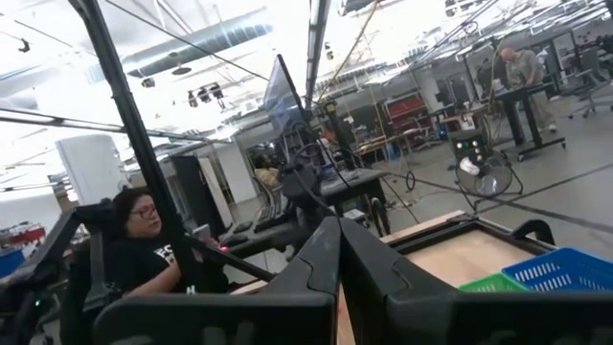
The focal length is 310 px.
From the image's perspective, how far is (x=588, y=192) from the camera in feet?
8.596

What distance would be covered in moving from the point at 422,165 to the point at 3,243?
17.077ft

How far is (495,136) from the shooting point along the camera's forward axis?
4251mm

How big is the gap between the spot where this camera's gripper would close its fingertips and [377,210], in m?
1.663

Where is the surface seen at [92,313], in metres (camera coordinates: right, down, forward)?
(-0.554, 0.360, 0.793)

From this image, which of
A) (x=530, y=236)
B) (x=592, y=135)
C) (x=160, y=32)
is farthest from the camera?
(x=592, y=135)

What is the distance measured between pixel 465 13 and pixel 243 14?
3.033 meters

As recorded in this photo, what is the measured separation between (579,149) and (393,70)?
2502 mm

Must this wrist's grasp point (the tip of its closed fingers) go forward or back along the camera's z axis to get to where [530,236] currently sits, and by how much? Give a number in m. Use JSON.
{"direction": "forward", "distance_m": 0.530}

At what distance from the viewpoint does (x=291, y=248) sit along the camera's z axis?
46.83 inches

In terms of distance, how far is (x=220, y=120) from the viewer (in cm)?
444.2

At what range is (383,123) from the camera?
449.7cm

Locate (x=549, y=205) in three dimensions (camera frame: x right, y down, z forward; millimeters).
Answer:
(2080, 269, 2643)

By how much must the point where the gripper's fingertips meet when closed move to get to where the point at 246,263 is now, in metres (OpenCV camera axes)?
(-0.165, 0.208, 0.684)

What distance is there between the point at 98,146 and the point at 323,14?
3017 mm

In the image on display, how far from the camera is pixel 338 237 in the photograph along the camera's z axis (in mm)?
88

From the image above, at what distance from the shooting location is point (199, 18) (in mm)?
3481

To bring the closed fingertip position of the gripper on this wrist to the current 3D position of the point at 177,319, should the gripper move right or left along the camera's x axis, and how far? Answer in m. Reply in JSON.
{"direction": "left", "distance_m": 0.026}

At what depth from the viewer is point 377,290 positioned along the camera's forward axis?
6.2 cm

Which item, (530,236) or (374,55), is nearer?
(530,236)

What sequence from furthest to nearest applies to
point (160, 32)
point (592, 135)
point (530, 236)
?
point (592, 135) > point (160, 32) > point (530, 236)

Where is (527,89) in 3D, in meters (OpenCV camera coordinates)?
(2.866, -1.102, 4.007)

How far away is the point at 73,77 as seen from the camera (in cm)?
333.5

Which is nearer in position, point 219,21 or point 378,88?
point 219,21

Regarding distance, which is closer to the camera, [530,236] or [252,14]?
[530,236]

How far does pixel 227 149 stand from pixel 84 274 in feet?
12.010

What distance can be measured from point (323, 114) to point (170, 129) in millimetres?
3324
